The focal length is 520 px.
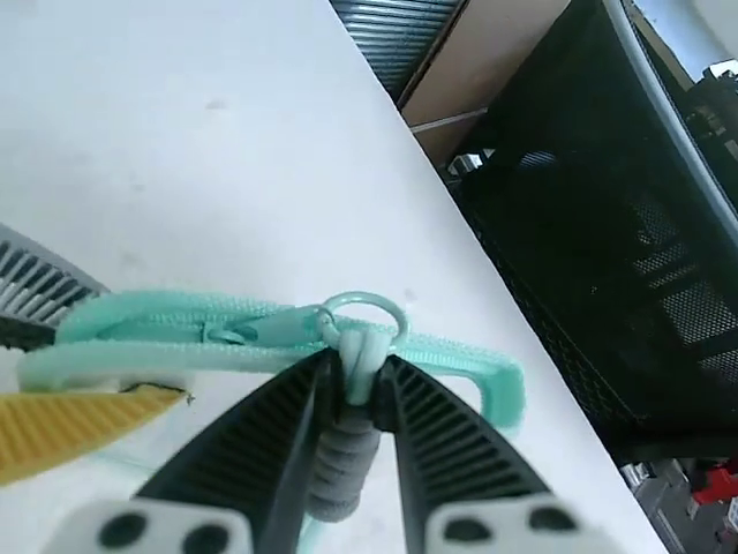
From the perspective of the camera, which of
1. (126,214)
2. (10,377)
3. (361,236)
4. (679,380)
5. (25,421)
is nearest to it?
(25,421)

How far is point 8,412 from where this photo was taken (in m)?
0.127

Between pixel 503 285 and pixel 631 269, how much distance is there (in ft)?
0.482

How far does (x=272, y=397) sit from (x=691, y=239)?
1.486ft

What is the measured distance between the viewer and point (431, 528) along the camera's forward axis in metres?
0.076

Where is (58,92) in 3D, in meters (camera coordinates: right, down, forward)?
(-0.217, -0.124, 0.350)

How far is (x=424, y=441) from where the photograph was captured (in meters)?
0.098

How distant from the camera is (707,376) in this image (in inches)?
20.83

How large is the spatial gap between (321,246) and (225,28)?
22.2 cm

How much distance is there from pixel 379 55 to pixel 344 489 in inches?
40.24

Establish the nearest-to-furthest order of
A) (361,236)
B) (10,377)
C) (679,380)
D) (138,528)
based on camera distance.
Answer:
(138,528) < (10,377) < (361,236) < (679,380)

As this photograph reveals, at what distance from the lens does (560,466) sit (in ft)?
1.459

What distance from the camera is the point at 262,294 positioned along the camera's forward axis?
1.192ft

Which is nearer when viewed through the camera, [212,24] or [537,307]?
[212,24]

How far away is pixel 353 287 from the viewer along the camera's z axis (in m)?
0.409

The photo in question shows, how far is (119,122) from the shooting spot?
364mm

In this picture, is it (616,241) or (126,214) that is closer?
(126,214)

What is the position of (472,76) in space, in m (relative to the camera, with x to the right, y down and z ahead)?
(0.207, -0.452, 1.175)

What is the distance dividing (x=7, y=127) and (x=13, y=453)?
0.924ft

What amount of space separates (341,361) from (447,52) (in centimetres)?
101.8

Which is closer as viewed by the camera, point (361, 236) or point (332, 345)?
point (332, 345)

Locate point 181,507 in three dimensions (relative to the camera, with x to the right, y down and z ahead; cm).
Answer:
(-2.9, 3.4, 7.6)

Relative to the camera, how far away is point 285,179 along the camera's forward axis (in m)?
0.421
